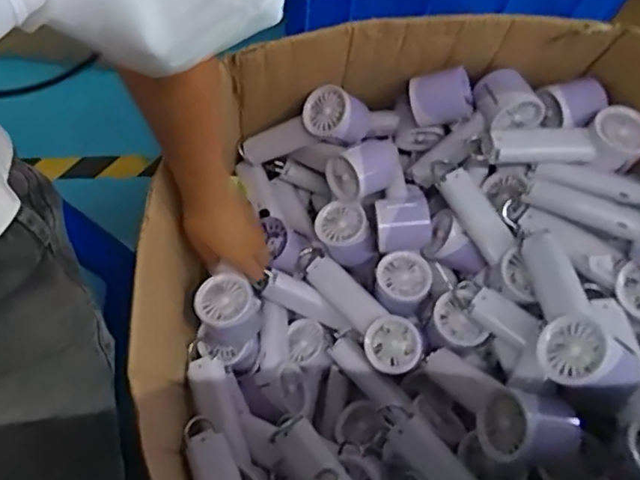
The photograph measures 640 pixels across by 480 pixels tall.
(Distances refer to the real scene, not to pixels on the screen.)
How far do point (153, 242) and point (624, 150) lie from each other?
0.510 metres

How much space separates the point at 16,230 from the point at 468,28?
0.505 metres

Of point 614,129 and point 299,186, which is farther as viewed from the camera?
point 299,186

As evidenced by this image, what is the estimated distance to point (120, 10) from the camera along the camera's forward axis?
10.20 inches

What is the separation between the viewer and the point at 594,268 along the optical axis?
0.633 meters

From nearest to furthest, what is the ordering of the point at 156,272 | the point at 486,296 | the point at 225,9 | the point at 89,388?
the point at 225,9
the point at 89,388
the point at 156,272
the point at 486,296

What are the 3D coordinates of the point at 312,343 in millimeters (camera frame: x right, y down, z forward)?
(-11, 130, 754)

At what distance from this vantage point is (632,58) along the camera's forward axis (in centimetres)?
65.0

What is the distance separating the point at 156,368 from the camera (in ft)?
1.783

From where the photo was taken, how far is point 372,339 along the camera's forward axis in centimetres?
70.3

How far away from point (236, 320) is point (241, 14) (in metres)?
0.387

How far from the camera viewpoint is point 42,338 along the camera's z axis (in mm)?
389

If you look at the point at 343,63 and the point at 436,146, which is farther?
the point at 436,146

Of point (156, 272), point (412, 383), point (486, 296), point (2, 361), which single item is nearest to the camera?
point (2, 361)

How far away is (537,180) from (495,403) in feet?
0.888

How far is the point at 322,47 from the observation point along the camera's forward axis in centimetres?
64.6

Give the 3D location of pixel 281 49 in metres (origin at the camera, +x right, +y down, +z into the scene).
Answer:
(-0.042, -0.206, 0.621)

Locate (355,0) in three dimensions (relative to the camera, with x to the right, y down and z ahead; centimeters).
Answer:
(5.3, -35.4, 85.5)

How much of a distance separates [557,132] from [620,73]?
3.48 inches

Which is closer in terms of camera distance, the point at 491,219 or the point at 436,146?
the point at 491,219

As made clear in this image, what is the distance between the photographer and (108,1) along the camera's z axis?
0.825 ft

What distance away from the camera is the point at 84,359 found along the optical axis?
41.9cm

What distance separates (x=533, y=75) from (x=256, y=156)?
353 mm
